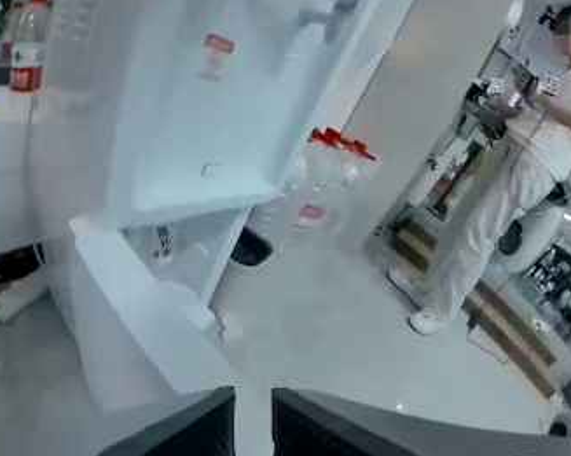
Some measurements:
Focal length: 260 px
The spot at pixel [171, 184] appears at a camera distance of 0.28 m.
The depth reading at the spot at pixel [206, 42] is 0.21 m.
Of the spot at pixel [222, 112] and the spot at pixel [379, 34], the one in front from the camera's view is the spot at pixel [222, 112].
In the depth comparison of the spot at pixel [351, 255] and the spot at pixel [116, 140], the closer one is the spot at pixel [116, 140].
